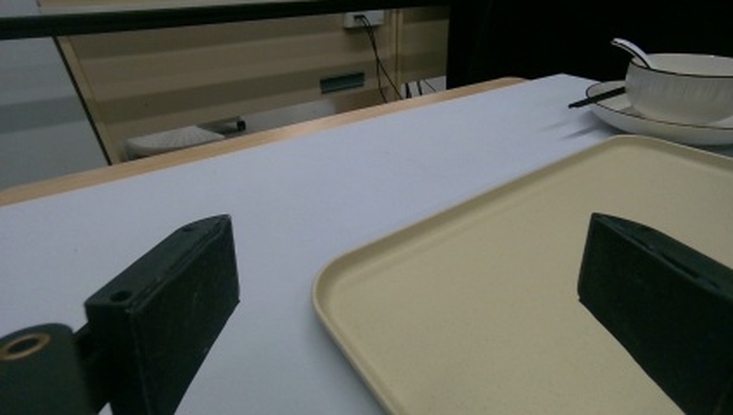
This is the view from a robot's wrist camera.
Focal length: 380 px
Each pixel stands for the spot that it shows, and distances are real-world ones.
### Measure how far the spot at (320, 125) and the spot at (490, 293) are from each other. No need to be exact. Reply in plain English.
Taking depth into account, the spot at (320, 125) and the spot at (490, 293) are 35 cm apart.

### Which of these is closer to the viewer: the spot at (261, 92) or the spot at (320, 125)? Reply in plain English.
For the spot at (261, 92) versus the spot at (320, 125), closer to the camera is the spot at (320, 125).

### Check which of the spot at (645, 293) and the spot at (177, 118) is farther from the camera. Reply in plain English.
Depth comparison of the spot at (645, 293) and the spot at (177, 118): the farther is the spot at (177, 118).

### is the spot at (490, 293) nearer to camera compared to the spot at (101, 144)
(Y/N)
Y

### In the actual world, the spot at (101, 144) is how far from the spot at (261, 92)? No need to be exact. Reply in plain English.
Between the spot at (101, 144) and the spot at (261, 92), the distance is 53 cm.

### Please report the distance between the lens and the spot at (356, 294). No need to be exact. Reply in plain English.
Relative to the camera, the spot at (356, 294) sits at a depth of 21 cm.

